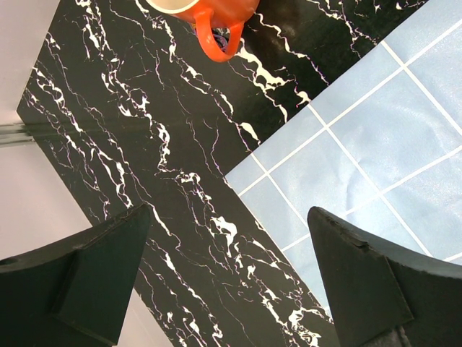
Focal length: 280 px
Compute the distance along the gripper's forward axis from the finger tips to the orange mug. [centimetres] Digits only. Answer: 15.9
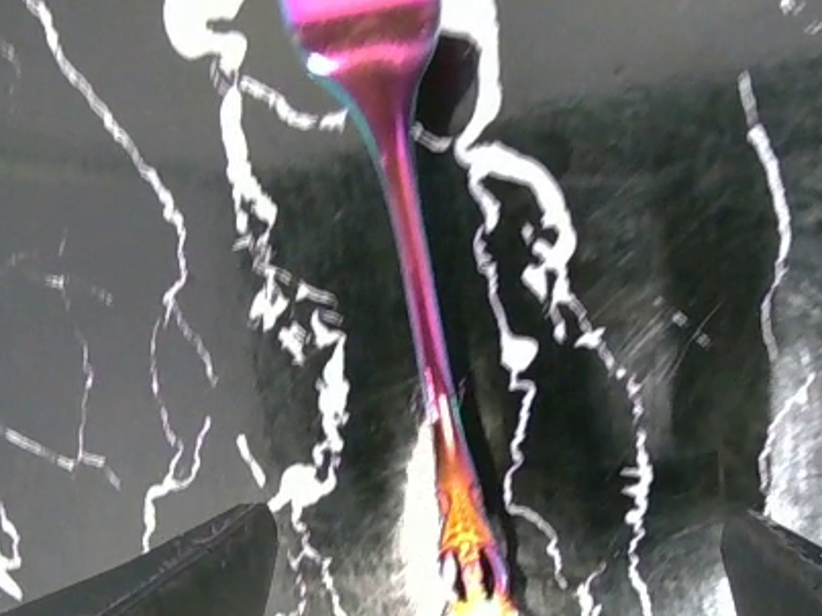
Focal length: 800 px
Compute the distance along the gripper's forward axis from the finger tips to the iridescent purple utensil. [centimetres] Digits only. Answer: 5.6
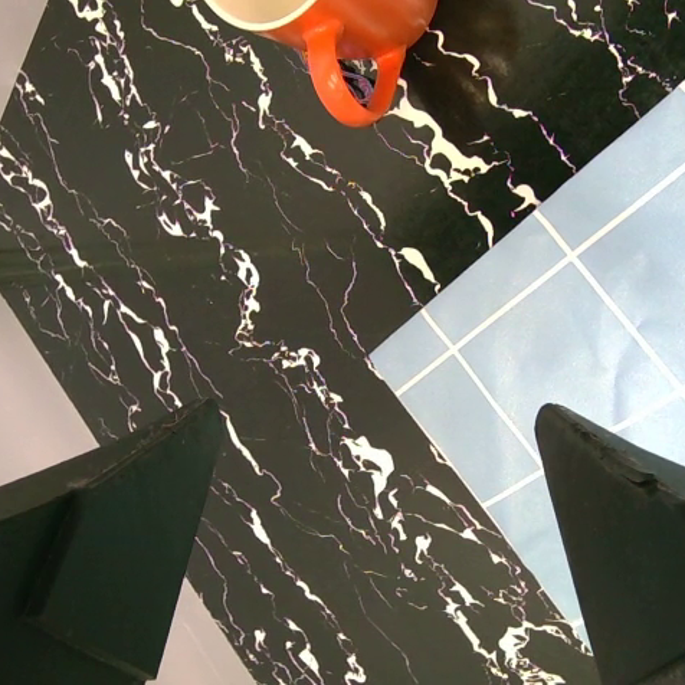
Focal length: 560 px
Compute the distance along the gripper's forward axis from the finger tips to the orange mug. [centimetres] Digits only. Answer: 15.7
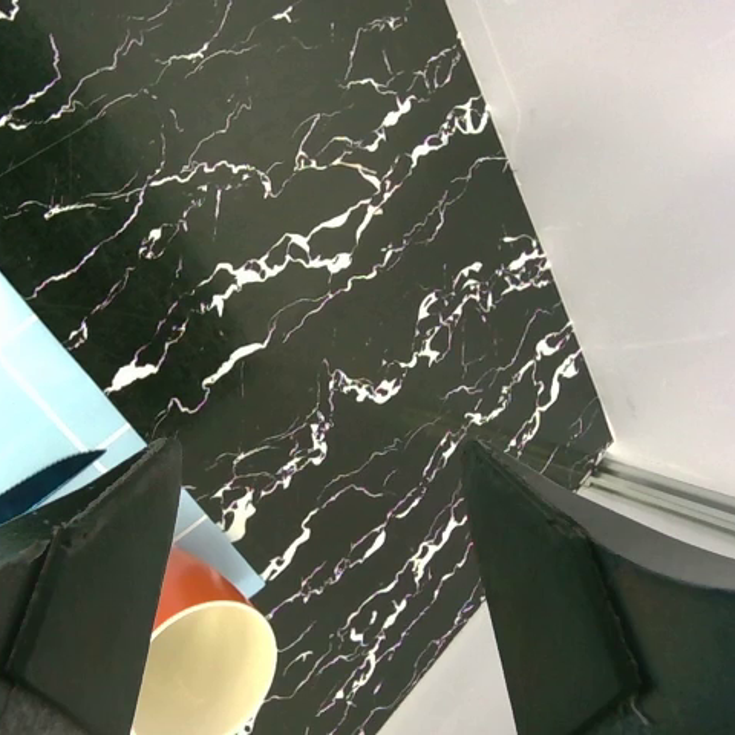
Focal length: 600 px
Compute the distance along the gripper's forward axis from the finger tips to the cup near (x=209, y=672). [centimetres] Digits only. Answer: 0.7
